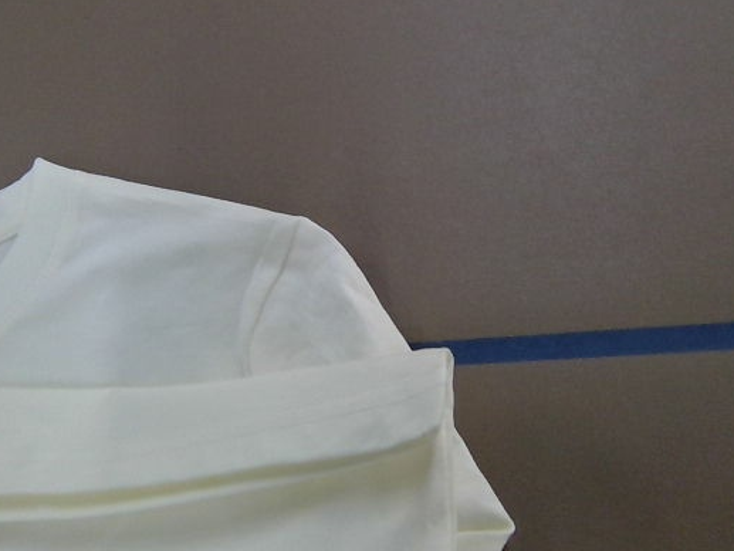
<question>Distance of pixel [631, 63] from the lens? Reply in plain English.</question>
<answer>Along the camera's viewing axis, pixel [631, 63] is 0.284 metres out.</answer>
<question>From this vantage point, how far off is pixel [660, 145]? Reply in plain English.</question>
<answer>Pixel [660, 145] has a depth from the camera of 0.271 metres.</answer>
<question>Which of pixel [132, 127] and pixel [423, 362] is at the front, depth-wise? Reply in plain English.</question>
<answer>In the depth comparison of pixel [132, 127] and pixel [423, 362], the closer one is pixel [423, 362].</answer>
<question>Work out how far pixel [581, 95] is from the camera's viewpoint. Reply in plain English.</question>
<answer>In this image, the depth of pixel [581, 95] is roughly 0.283 metres.</answer>
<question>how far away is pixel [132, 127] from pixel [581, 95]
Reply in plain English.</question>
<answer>The actual distance between pixel [581, 95] and pixel [132, 127] is close to 0.206 metres.</answer>
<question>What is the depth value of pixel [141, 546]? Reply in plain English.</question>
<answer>The camera sees pixel [141, 546] at a depth of 0.247 metres.</answer>
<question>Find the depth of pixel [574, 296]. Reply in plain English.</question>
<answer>The camera sees pixel [574, 296] at a depth of 0.258 metres.</answer>
